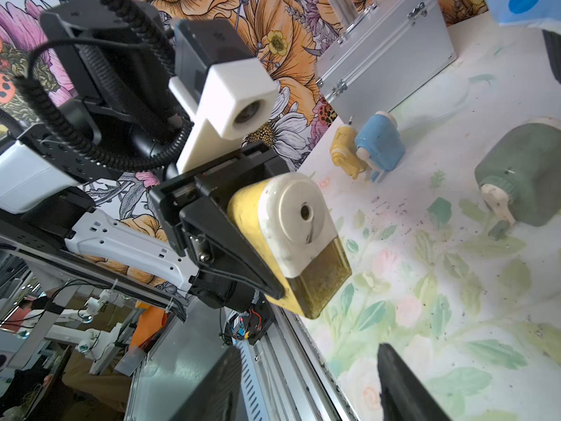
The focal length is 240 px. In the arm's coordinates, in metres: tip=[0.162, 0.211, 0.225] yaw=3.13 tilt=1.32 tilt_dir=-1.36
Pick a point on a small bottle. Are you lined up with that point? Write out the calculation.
Small bottle: at (525, 176)
Going straight down, the gripper lands at: (469, 418)
Gap right in the image ≈ 0.131 m
Gap up in the image ≈ 0.149 m
Image right, in the arm's axes = (cos(yaw), sin(yaw)) = (cos(3.13), sin(3.13)) = (-1.000, 0.012)
Image up, in the arm's axes = (-sin(yaw), cos(yaw)) = (-0.012, -1.000)
Move = gap right · image right + gap up · image up = 0.131 · (-1.000, 0.012) + 0.149 · (-0.012, -1.000) = (-0.133, -0.147) m
New position = tip + move = (0.162, 0.211) + (-0.133, -0.147) = (0.029, 0.064) m
Length of the move = √((-0.133)² + (-0.147)²) = 0.198 m
Lined up (within 0.02 m)? 0.198 ≥ 0.02, so no
